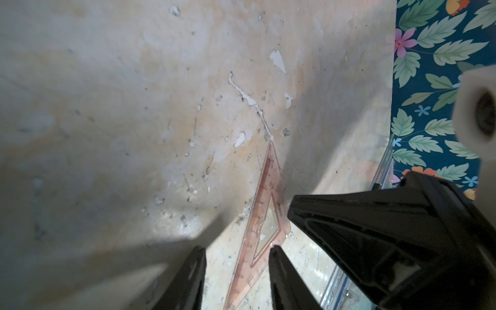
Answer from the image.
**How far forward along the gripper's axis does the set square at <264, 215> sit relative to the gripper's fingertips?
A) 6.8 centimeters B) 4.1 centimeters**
B

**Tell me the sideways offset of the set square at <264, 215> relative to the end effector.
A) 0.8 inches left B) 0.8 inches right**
B

